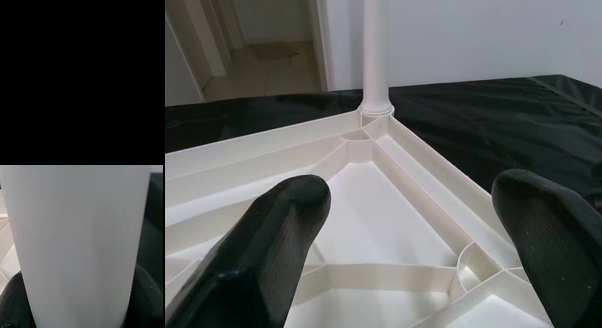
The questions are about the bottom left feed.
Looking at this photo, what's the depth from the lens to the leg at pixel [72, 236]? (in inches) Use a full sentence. The range from the camera to the leg at pixel [72, 236] is 2.0 inches.
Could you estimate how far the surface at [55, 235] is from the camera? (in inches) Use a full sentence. From the viewpoint of this photo, the surface at [55, 235] is 2.0 inches away.
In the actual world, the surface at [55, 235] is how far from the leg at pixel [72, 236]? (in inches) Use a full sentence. The surface at [55, 235] and the leg at pixel [72, 236] sit about 0.2 inches from each other.
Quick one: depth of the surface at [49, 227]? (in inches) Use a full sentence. Relative to the camera, the surface at [49, 227] sits at a depth of 2.0 inches.
